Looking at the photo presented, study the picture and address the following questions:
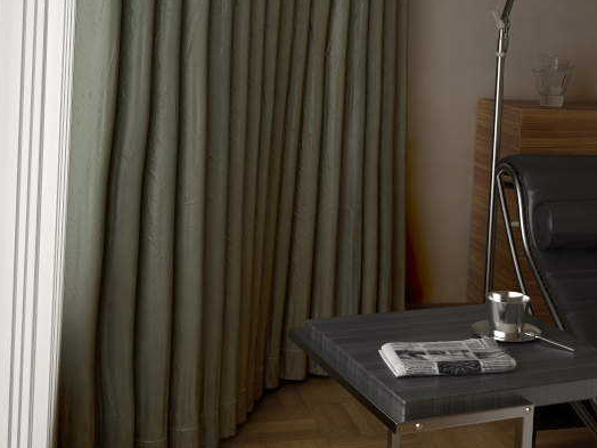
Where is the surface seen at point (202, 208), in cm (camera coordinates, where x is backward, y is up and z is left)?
(-263, 4, 24)

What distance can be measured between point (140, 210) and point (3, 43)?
2065 mm

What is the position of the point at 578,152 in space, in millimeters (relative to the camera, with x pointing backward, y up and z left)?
(-3489, 243, -984)

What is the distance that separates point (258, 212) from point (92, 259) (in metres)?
0.66

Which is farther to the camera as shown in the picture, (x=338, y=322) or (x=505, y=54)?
(x=505, y=54)

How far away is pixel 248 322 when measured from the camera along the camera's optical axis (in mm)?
2971

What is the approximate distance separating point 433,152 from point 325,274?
0.79 metres

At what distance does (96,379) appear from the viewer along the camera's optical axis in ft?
8.47

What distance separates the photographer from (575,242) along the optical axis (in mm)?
2718

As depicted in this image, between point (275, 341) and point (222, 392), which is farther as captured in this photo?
point (275, 341)

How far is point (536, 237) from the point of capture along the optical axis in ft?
9.11

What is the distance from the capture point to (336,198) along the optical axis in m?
3.29

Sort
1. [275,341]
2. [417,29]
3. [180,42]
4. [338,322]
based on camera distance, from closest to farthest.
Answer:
[338,322]
[180,42]
[275,341]
[417,29]

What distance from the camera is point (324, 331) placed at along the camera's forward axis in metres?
2.18

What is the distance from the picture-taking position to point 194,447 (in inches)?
108

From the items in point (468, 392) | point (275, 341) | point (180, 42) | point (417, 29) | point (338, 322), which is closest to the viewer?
point (468, 392)

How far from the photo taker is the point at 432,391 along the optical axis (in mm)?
1853

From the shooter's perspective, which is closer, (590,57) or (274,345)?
(274,345)

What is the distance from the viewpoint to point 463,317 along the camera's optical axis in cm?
230

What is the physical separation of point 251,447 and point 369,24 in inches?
54.0

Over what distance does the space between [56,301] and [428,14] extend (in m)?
2.33

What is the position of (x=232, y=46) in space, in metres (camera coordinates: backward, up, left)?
(-2.71, 0.48, 0.18)

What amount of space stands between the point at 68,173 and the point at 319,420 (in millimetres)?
1259
